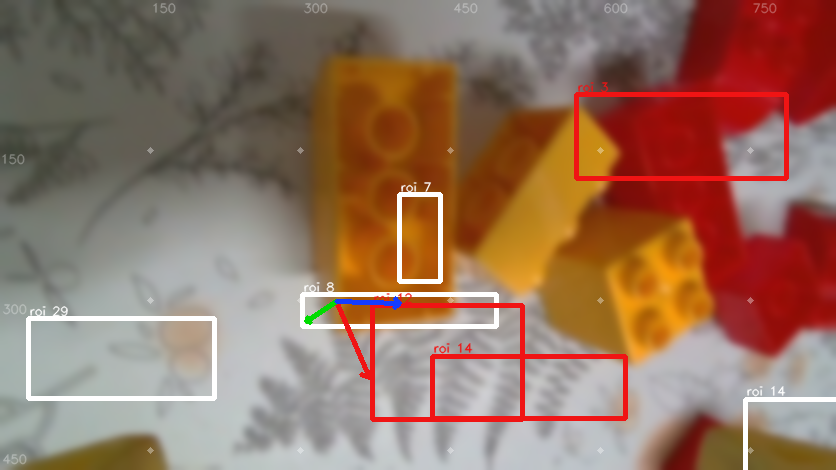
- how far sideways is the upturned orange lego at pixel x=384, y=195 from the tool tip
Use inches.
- I'd say 0.4 inches left.
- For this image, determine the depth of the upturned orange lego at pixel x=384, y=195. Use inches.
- The depth is 5.5 inches.
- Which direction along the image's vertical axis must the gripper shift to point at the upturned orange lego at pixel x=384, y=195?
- Up, in the image.
